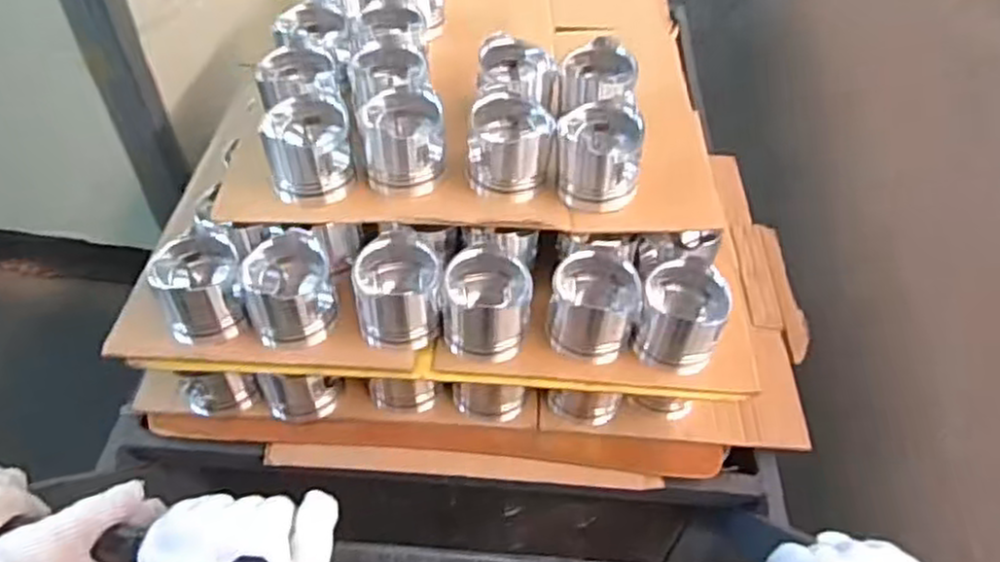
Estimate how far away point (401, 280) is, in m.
0.734
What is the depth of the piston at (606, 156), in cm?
78.6
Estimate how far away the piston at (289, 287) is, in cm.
76.6
